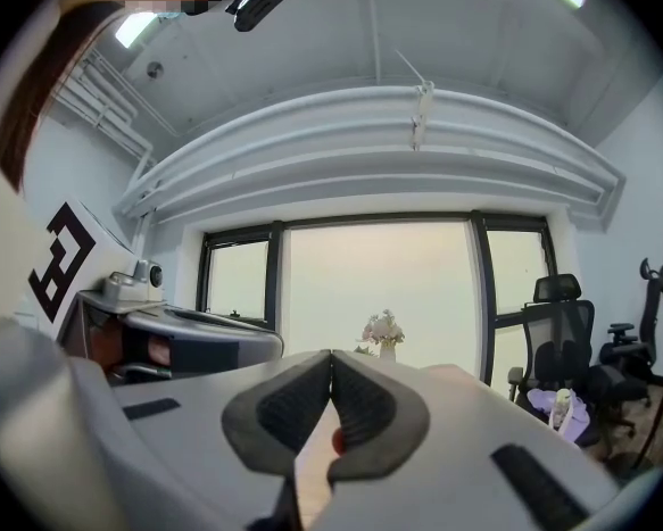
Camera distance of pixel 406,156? roughly 99.4 centimeters
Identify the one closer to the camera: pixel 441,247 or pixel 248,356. pixel 248,356
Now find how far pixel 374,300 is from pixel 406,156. roughly 106.2 centimeters
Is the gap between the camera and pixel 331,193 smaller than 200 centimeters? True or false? true
